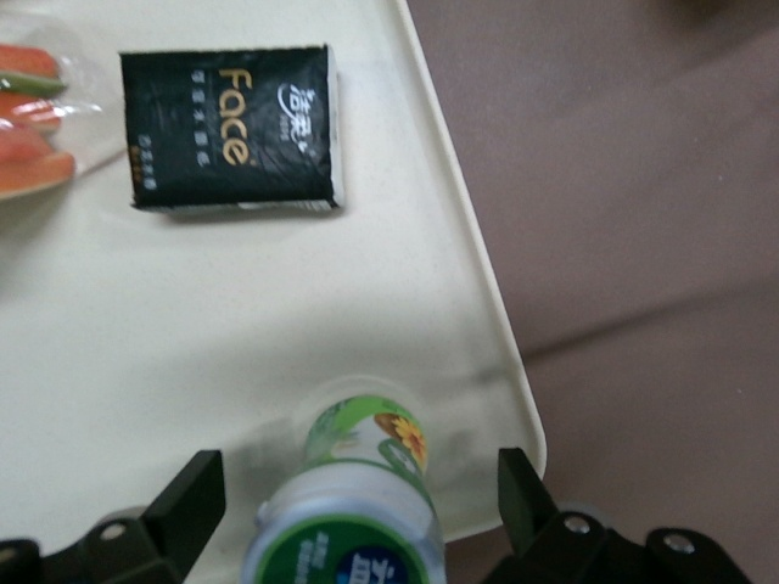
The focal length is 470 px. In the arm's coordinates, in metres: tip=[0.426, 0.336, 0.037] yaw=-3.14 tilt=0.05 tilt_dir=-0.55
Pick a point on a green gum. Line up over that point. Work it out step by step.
Green gum: at (354, 504)
Going straight down, the gripper lands at: (365, 453)
Offset right in the picture ≈ 0.002 m
Offset up in the picture ≈ 0.007 m, ignoring height (the point only appears below the landing spot because of the viewpoint)
Picture right, in the arm's axes = (cos(yaw), sin(yaw)) = (cos(-3.14), sin(-3.14)) = (-1.000, -0.002)
Picture up, in the arm's axes = (-sin(yaw), cos(yaw)) = (0.002, -1.000)
Move = offset right * picture right + offset up * picture up = 0.002 * (-1.000, -0.002) + 0.007 * (0.002, -1.000) = (-0.002, -0.007) m
Goal = tip + move = (0.426, 0.336) + (-0.002, -0.007) = (0.424, 0.329) m
Length of the move = sqrt((-0.002)^2 + (-0.007)^2) = 0.007 m
Lined up already (within 0.02 m)? 0.007 < 0.02, so yes
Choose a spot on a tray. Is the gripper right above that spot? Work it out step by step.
Tray: at (183, 354)
Going straight down, the gripper lands at: (365, 453)
Offset right in the picture ≈ -0.082 m
Offset up in the picture ≈ 0.024 m
Picture right, in the arm's axes = (cos(yaw), sin(yaw)) = (cos(-3.14), sin(-3.14)) = (-1.000, -0.002)
Picture up, in the arm's axes = (-sin(yaw), cos(yaw)) = (0.002, -1.000)
Move = offset right * picture right + offset up * picture up = -0.082 * (-1.000, -0.002) + 0.024 * (0.002, -1.000) = (0.082, -0.024) m
Goal = tip + move = (0.426, 0.336) + (0.082, -0.024) = (0.508, 0.312) m
Length of the move = sqrt(0.082^2 + (-0.024)^2) = 0.085 m
Lined up (within 0.02 m)? 0.085 >= 0.02, so no
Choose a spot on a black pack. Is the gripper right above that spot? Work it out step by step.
Black pack: at (231, 128)
Going straight down, the gripper lands at: (365, 453)
Offset right in the picture ≈ -0.045 m
Offset up in the picture ≈ 0.109 m
Picture right, in the arm's axes = (cos(yaw), sin(yaw)) = (cos(-3.14), sin(-3.14)) = (-1.000, -0.002)
Picture up, in the arm's axes = (-sin(yaw), cos(yaw)) = (0.002, -1.000)
Move = offset right * picture right + offset up * picture up = -0.045 * (-1.000, -0.002) + 0.109 * (0.002, -1.000) = (0.045, -0.109) m
Goal = tip + move = (0.426, 0.336) + (0.045, -0.109) = (0.471, 0.227) m
Length of the move = sqrt(0.045^2 + (-0.109)^2) = 0.118 m
Lined up (within 0.02 m)? 0.118 >= 0.02, so no
